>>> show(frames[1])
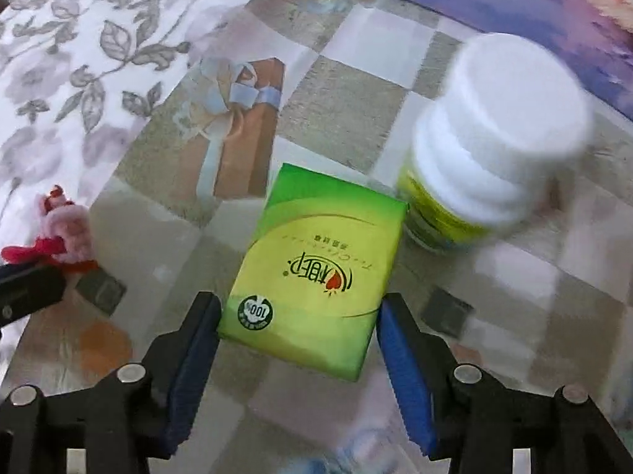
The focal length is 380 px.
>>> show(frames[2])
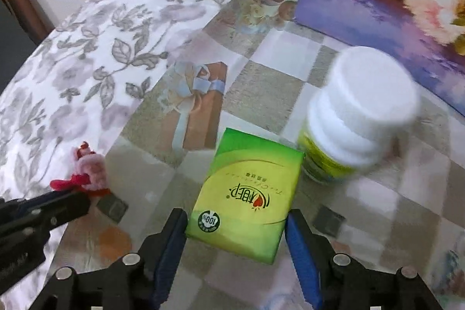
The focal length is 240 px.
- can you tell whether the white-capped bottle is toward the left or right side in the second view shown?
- Right.
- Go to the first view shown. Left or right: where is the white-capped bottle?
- Right.
